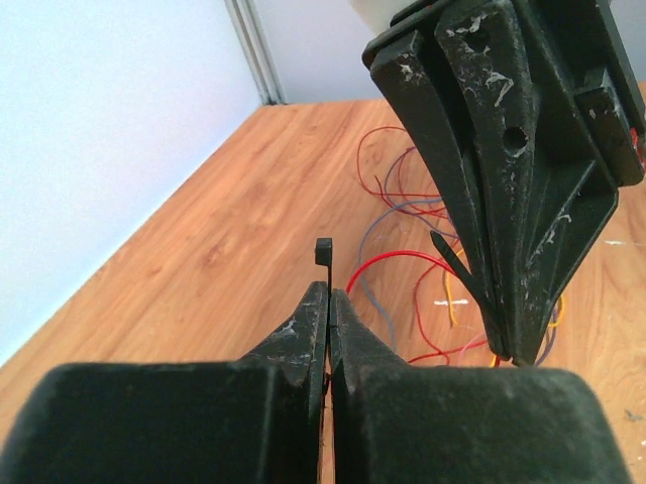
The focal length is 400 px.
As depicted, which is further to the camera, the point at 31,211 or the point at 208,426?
the point at 31,211

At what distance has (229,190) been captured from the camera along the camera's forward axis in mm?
532

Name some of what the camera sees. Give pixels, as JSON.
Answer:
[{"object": "black zip tie", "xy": [323, 250]}, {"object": "wires", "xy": [401, 253]}]

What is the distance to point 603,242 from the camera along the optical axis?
320mm

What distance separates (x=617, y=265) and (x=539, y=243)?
0.218 metres

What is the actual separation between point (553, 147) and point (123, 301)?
0.421 metres

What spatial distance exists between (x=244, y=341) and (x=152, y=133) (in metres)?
0.360

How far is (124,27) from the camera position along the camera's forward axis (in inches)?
19.50

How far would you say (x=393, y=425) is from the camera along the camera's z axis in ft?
0.101

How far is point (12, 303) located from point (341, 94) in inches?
23.22

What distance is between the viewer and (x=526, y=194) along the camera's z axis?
0.127 m

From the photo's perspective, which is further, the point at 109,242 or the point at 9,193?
the point at 109,242

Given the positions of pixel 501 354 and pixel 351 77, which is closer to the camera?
pixel 501 354

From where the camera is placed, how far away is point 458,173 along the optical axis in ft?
0.465

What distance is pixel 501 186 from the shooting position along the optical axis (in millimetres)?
131

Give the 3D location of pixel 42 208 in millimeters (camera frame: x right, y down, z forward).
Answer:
(-316, -41, 429)

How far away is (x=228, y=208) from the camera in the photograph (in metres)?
0.501

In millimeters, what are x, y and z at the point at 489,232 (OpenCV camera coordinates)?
(57, -5, 140)
